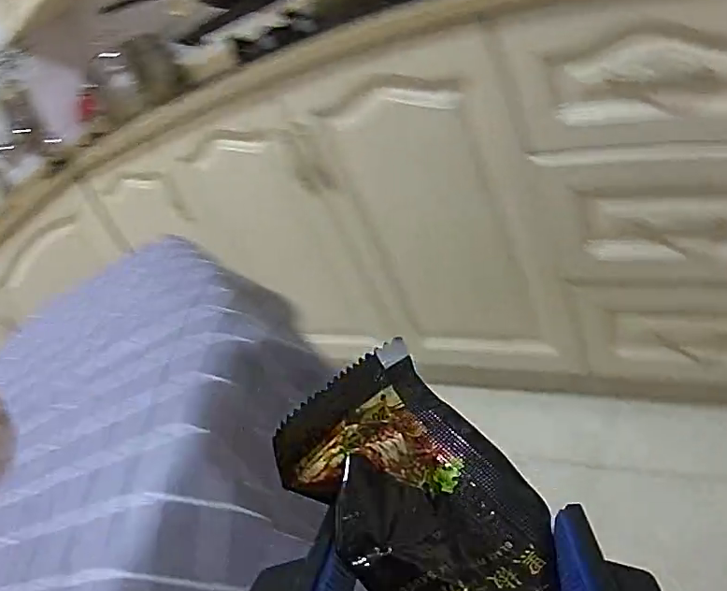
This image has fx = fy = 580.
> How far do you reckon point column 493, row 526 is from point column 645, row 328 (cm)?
90.0 centimetres
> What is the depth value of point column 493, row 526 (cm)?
10.0 centimetres
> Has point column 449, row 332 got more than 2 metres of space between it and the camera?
nope
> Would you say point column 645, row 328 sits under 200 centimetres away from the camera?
yep
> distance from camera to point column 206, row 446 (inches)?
10.5 inches
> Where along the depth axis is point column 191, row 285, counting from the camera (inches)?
16.8 inches
